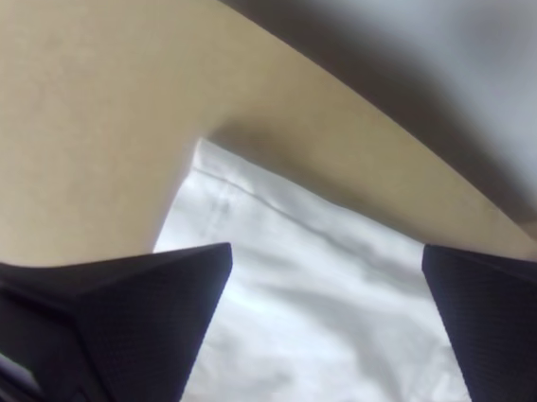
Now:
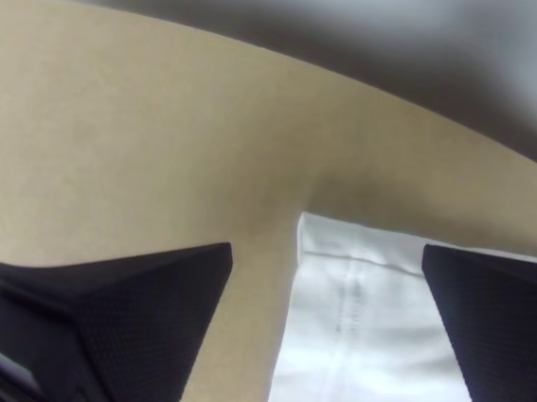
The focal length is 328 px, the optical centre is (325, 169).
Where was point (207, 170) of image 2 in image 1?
[138, 89]
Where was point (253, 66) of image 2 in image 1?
[198, 13]
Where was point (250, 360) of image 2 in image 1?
[132, 241]
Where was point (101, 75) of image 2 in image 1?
out of view
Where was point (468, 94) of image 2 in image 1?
[410, 81]
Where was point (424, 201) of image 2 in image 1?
[307, 156]
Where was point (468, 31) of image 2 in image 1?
[422, 25]
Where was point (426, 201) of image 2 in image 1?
[309, 156]
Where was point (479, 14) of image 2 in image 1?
[436, 13]
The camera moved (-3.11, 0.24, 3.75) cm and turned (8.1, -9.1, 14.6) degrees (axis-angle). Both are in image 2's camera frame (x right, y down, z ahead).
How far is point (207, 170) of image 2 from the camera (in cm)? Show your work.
Same point in image 1: (138, 89)
Lens distortion: too large to triangulate
Depth ≈ 13.5 cm
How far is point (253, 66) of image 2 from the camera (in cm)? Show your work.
Same point in image 1: (198, 13)
Lens distortion: too large to triangulate
Depth ≈ 16.4 cm
